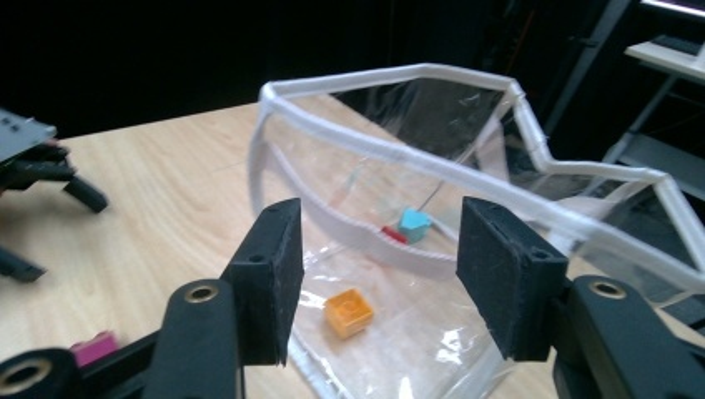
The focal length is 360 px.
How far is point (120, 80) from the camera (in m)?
1.17
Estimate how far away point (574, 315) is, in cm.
6.3
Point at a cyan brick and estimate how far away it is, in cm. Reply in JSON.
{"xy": [414, 225], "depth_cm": 41.1}
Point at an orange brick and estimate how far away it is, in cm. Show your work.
Location: (350, 310)
Edges: (338, 293), (358, 333)
Span in the image = √((358 - 338)² + (333 - 293)²) = 45 px
Physical span ≈ 3.9 cm
Depth = focal length × physical span / span in the image = 360 × 3.9 / 45 = 31.2 cm
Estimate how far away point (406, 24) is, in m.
1.55
